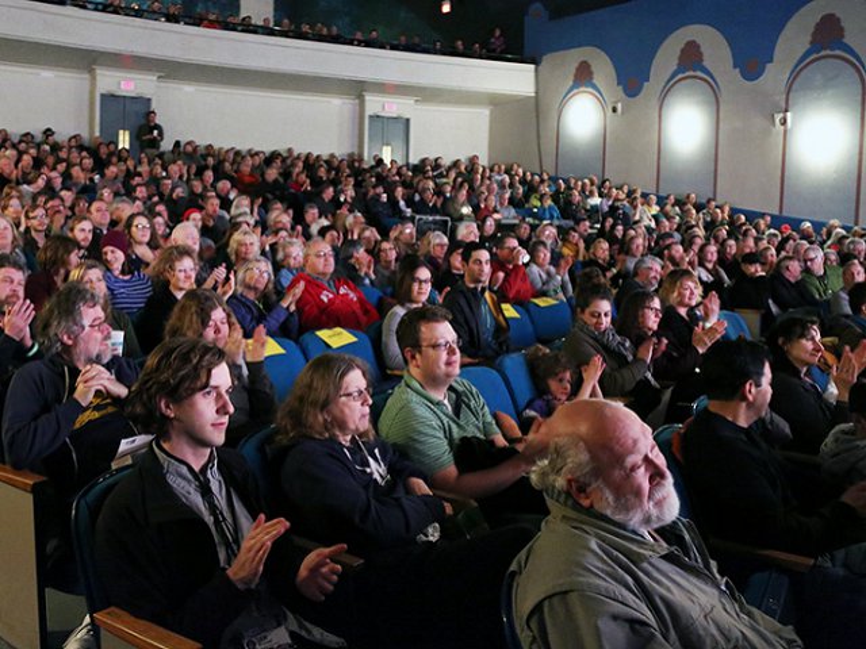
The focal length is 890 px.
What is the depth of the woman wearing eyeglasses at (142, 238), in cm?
542.6
